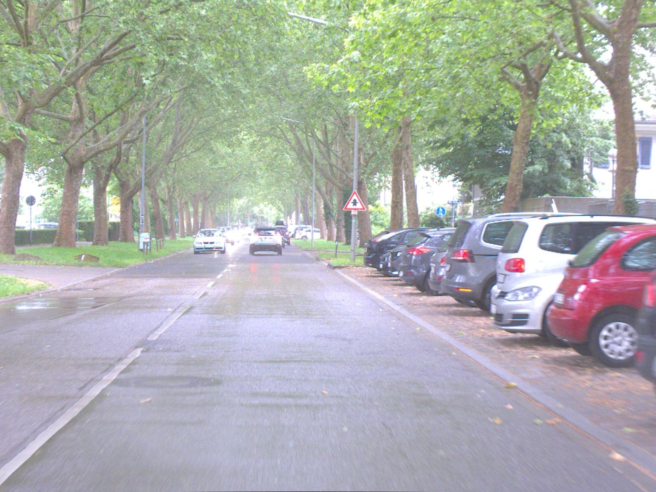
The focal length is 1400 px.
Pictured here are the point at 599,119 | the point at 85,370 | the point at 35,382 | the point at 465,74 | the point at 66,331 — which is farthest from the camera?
the point at 599,119

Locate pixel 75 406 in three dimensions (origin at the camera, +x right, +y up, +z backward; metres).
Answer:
(-2.25, -1.42, -12.48)

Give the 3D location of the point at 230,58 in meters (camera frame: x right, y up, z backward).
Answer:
(-3.33, 6.37, -47.80)

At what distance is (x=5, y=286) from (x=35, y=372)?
17.7m

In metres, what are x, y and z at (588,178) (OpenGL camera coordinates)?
(11.60, 2.98, -62.88)

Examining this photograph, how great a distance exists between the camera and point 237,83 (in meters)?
50.5

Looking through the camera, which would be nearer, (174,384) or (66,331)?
(174,384)

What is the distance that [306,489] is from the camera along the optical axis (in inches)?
332

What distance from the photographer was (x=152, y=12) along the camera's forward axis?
43589 mm

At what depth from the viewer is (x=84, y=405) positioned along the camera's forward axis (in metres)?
12.3

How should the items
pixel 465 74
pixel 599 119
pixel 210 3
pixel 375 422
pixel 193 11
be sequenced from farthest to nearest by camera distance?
pixel 599 119 > pixel 210 3 > pixel 193 11 > pixel 465 74 > pixel 375 422

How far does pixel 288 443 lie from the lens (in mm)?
10037

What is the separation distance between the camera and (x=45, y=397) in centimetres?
1294

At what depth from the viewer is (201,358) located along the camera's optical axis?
54.6 feet

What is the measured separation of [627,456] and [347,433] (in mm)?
2183

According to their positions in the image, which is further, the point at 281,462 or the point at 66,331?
the point at 66,331

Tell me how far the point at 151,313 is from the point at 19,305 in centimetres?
428

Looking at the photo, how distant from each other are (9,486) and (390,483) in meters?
2.32

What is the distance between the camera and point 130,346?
18432 mm

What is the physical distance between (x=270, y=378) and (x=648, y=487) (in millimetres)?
6588

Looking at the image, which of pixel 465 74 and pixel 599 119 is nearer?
pixel 465 74

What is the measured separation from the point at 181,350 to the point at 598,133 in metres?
48.3

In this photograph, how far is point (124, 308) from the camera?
89.4ft
